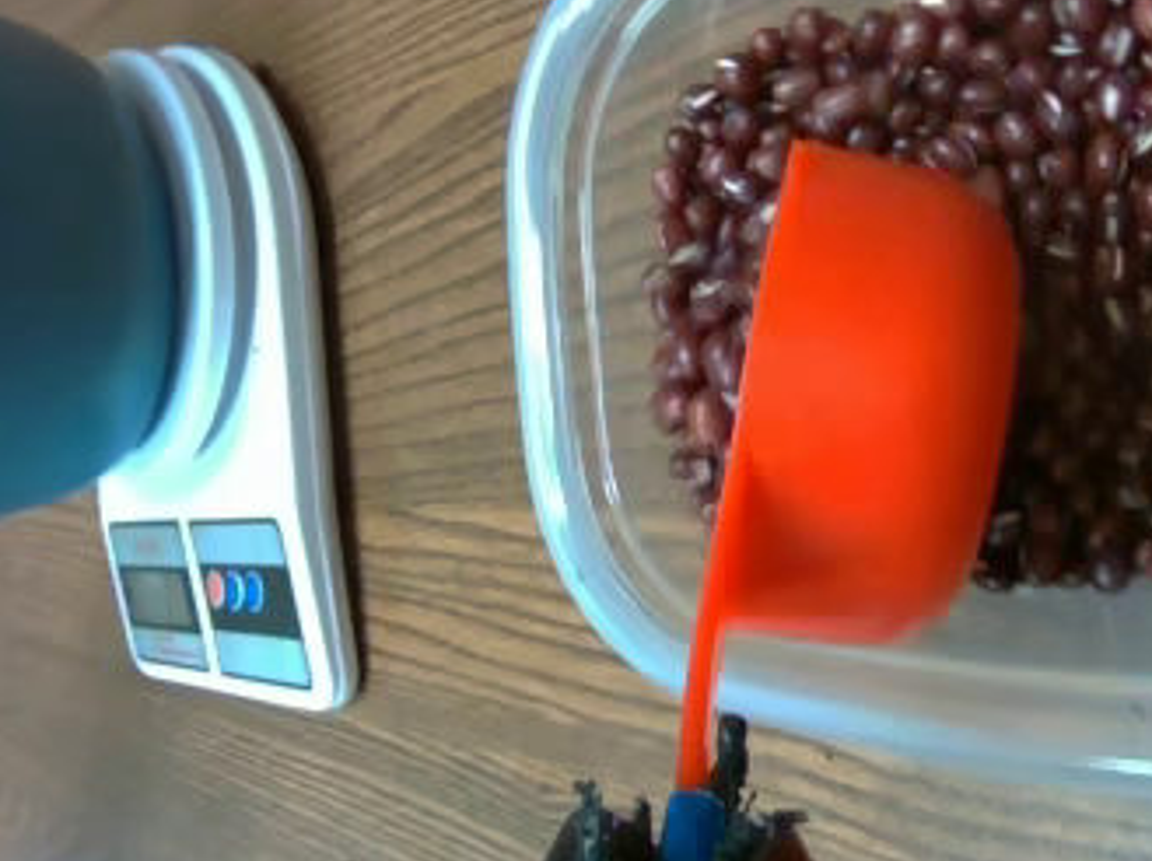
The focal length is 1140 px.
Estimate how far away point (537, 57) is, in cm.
17.0
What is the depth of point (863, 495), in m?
0.129
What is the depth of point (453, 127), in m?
0.312
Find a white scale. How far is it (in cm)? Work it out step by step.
Pixel: (222, 537)
Edges: (175, 46), (240, 694)
Size in the image = sqrt((240 - 175)^2 + (694 - 46)^2) = 651 px
Real size: about 21.3 cm
Distance from the camera = focal length * real size / size in the image = 1140 * 21.3 / 651 = 37.3 cm
